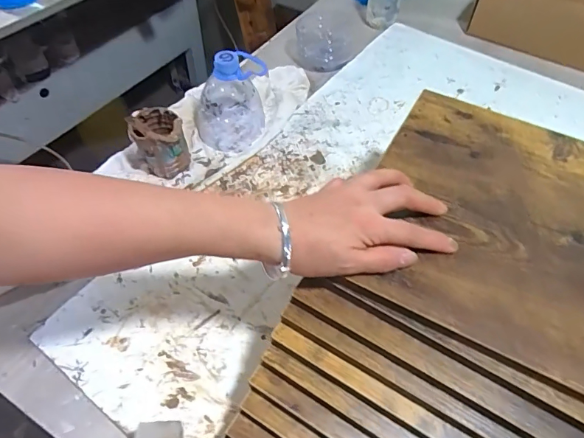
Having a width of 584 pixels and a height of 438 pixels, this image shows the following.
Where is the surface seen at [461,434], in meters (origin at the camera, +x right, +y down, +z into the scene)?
(0.122, 0.155, 0.302)

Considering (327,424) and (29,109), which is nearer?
(327,424)

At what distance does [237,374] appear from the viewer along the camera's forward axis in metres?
0.42

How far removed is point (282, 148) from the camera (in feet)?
2.04

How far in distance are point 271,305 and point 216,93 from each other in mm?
336

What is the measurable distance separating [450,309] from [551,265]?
100 millimetres

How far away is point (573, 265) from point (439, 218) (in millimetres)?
108

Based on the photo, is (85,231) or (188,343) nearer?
(85,231)

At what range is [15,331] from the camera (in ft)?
1.47

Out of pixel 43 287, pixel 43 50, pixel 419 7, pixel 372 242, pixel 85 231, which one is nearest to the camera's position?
pixel 85 231

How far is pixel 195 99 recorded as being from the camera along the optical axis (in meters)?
0.70

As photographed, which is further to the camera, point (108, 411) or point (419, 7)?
point (419, 7)

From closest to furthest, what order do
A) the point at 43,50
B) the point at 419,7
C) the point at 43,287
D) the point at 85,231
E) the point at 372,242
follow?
the point at 85,231
the point at 372,242
the point at 43,287
the point at 419,7
the point at 43,50

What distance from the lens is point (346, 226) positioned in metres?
0.31

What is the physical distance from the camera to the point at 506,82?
28.99 inches

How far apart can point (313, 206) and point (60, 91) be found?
1.49m

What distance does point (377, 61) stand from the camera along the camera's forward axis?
0.76 metres

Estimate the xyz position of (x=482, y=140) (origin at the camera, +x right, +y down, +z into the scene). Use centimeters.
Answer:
(19.5, -8.0, 43.0)

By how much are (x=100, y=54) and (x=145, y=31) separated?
0.684 feet

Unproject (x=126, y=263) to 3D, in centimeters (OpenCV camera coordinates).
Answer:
(-11.7, 3.1, 29.6)

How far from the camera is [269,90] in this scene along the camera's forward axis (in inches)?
26.39

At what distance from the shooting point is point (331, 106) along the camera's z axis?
68.5 centimetres

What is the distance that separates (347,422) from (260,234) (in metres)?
0.16
